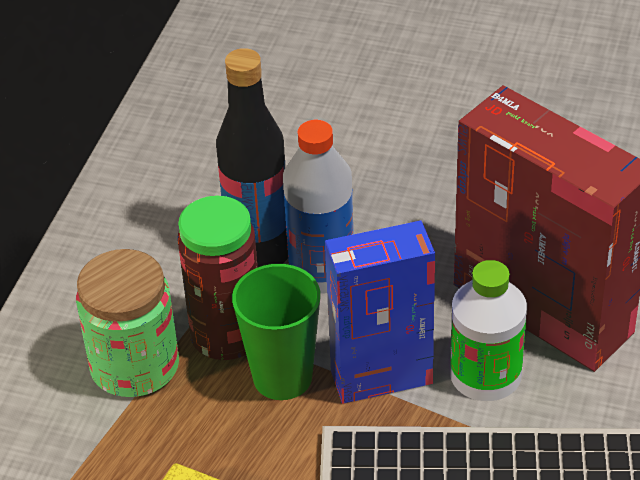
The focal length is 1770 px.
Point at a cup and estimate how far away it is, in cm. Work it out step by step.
Location: (279, 346)
Edge pixels: (276, 264), (276, 399)
Size in the image = 399 − 264 = 135 px
Physical size ≈ 12.0 cm
Distance = focal length × physical size ÷ size in the image = 1770 × 12.0 ÷ 135 = 157.3 cm
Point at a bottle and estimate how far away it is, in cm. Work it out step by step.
Location: (316, 199)
Edge pixels: (285, 207), (352, 205)
Size in the image = √((352 − 285)² + (207 − 205)²) = 67 px
Physical size ≈ 5.9 cm
Distance = focal length × physical size ÷ size in the image = 1770 × 5.9 ÷ 67 = 155.9 cm
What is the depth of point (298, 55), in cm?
185.1
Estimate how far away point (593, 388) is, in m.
1.527
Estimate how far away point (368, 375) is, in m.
1.505
